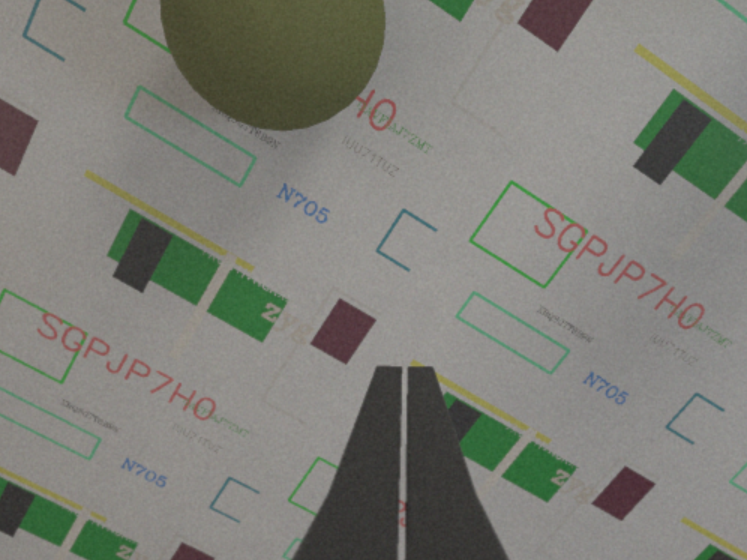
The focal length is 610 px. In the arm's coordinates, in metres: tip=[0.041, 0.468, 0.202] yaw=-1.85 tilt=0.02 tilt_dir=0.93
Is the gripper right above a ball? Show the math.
Ball: pixel (272, 14)
Where the gripper would land: (412, 236)
Gap right in the image ≈ -0.038 m
Gap up in the image ≈ 0.078 m
Image right, in the arm's axes = (cos(yaw), sin(yaw)) = (cos(-1.85), sin(-1.85)) = (-0.276, -0.961)
Image up, in the arm's axes = (-sin(yaw), cos(yaw)) = (0.961, -0.276)
Move = gap right * image right + gap up * image up = -0.038 * (-0.276, -0.961) + 0.078 * (0.961, -0.276) = (0.085, 0.015) m
New position = tip + move = (0.041, 0.468) + (0.085, 0.015) = (0.126, 0.483) m
Distance to move = sqrt(0.085^2 + 0.015^2) = 0.086 m
Lined up (within 0.02 m)? 0.086 >= 0.02, so no
